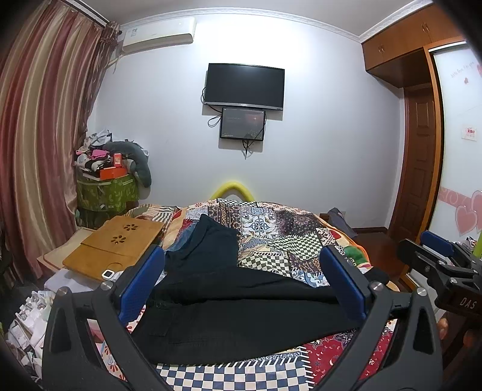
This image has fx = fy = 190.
Going by the photo, to move the small screen to where the green box at (105,192) is, would you go right or left?
Left
Looking at the black pants at (228,315), would the small screen have to come closer to the camera or go farther from it to end up there?
Closer
left or right: which way does the black pants at (228,315) go to reach the green box at (105,192)?
Left
